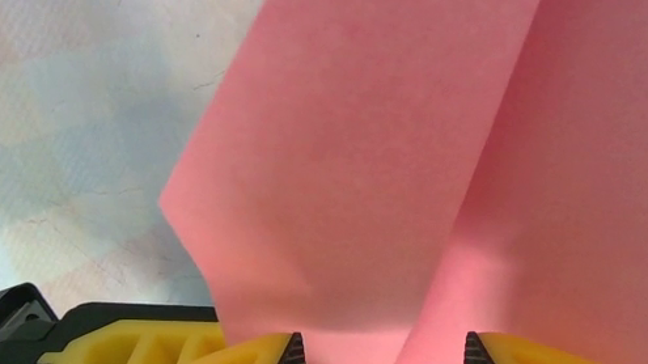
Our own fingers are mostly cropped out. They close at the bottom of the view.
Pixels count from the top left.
side offset from the jaws to the paper at (625,235): Right 36 mm
hand-cam up/down offset from the gripper axis to the paper at (625,235): Up 29 mm
distance from camera to the paper at (625,235): 77 mm
